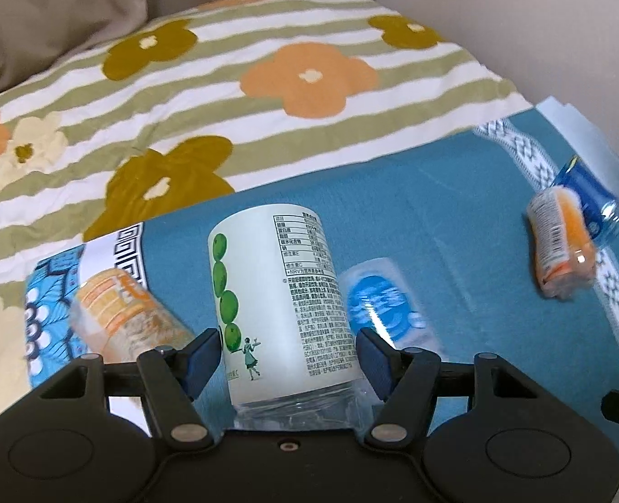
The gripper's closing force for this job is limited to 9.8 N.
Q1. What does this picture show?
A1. It shows a gripper's view of several packaged items or bottles on a blue cloth, next to a striped fabric with a flower print.

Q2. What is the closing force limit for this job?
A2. The closing force limit is 9.8 N.

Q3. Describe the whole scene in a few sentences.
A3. A dark gripper at the bottom of the view is positioned around a clear container with a white label that has green dots and printed text. It is over a blue cloth with patterned white bands, where a few other packaged items or bottles with orange or blue parts are lying. Behind the cloth is a green and white striped fabric with large flowers.

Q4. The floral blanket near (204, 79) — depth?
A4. Around 63.6 centimeters

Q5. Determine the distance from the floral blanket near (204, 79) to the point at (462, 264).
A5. Around 63.6 centimeters

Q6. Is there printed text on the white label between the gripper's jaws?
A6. Yes, the white label has printed text on it.

